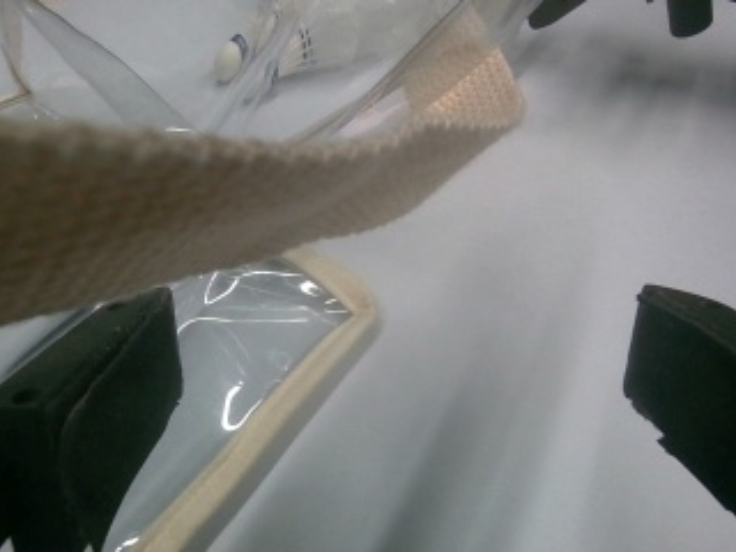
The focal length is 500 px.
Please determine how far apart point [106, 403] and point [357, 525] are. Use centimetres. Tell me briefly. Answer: Somewhere around 10.1 centimeters.
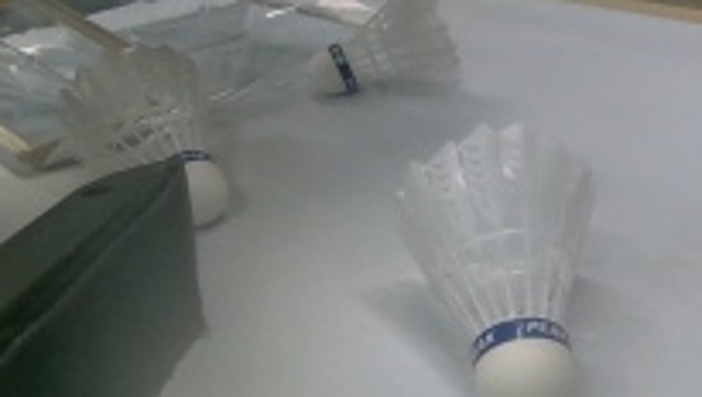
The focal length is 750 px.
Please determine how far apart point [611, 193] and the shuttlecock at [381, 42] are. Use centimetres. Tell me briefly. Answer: Somewhere around 17.0 centimeters.
